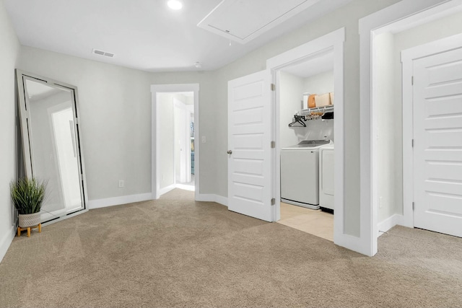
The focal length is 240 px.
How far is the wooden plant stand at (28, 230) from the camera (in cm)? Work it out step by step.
Edge pixels: (16, 232), (41, 229)
Actual size ~ 26.5 cm
Apparent size = sqrt((41 - 16)**2 + (232 - 229)**2) = 25 px
Depth = focal length * actual size / apparent size = 240 * 26.5 / 25 = 254.4 cm
